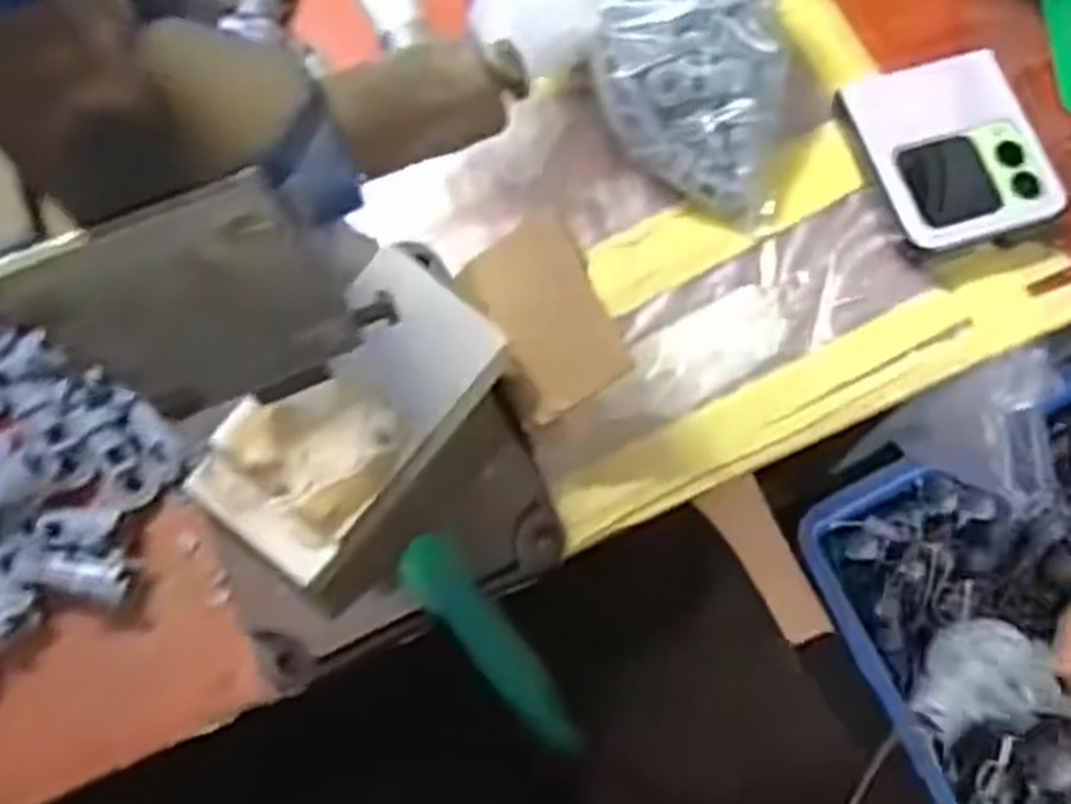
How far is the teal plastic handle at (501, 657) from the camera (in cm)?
35.3
